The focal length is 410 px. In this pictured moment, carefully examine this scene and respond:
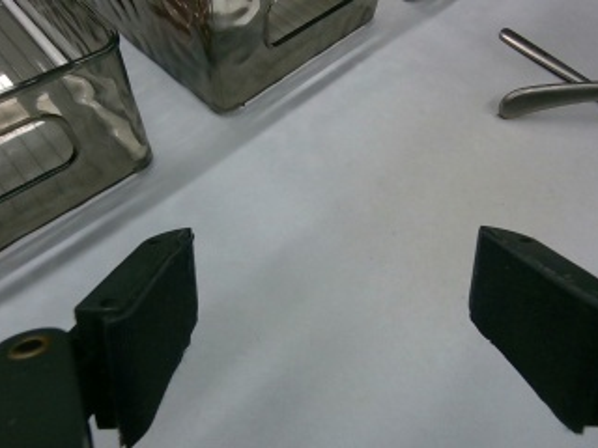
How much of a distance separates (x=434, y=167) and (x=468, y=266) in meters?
0.063

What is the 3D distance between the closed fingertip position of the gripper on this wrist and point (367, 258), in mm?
98

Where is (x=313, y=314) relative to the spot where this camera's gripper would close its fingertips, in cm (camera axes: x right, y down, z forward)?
(-0.4, 3.5, 7.8)

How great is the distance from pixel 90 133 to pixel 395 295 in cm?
15.9

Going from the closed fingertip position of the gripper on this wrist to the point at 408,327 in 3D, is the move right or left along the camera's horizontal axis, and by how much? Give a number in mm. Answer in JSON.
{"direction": "right", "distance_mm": 42}

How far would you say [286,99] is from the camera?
0.831 ft

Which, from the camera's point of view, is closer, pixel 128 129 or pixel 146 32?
pixel 128 129

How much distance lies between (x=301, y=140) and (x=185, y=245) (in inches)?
6.33

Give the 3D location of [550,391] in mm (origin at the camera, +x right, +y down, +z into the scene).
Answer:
(48, 32, 77)

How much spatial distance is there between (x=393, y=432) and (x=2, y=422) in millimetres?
157

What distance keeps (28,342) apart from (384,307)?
0.517ft

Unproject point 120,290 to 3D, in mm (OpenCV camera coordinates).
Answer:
(-31, 12, 71)

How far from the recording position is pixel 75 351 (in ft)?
0.216

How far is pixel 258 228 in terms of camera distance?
0.211 m

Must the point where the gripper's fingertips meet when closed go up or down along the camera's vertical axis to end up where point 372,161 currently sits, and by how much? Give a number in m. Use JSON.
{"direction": "up", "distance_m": 0.044}

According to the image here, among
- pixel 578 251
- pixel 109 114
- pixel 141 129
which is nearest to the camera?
pixel 109 114

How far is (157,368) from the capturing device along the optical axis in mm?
76

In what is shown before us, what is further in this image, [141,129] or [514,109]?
[514,109]

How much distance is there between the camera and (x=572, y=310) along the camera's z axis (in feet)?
0.228

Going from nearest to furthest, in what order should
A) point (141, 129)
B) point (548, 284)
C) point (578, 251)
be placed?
point (548, 284)
point (141, 129)
point (578, 251)

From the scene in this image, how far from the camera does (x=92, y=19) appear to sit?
0.167m

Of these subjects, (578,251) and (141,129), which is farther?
(578,251)

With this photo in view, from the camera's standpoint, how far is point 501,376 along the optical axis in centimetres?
18.5

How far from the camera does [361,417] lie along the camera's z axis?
17.2 centimetres

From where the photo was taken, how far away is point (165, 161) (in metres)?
0.225

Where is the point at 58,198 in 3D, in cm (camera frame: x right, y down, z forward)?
(-11.2, -1.2, 19.0)

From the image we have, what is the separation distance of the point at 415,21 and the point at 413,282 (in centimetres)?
20.9
